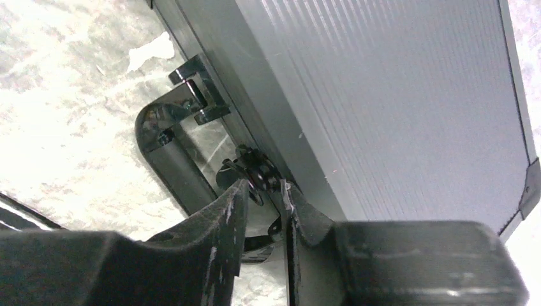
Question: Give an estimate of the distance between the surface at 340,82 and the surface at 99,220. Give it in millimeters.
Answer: About 176 millimeters apart.

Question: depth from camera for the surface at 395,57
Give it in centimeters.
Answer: I'd estimate 15 centimeters.

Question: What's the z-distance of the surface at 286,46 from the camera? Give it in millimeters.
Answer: Roughly 123 millimeters from the viewpoint.

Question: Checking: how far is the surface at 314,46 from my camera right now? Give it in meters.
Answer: Somewhere near 0.13 meters.

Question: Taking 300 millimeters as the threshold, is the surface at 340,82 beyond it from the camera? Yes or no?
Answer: No.

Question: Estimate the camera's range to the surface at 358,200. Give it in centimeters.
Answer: 15 centimeters from the camera.

